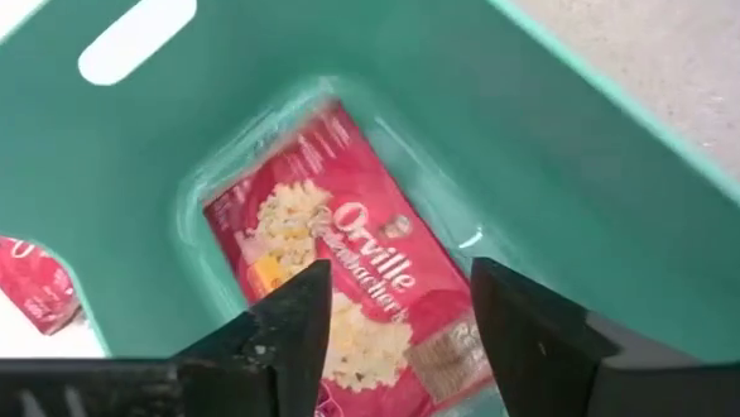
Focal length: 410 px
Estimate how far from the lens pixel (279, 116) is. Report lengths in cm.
24.7 cm.
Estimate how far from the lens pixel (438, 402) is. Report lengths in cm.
18.2 cm.
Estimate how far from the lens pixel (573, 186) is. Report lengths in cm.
13.2 cm.
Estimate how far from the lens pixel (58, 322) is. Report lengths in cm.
24.3 cm.
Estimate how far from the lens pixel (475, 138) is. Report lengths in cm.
17.0 cm.
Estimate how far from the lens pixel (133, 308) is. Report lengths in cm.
18.2 cm.
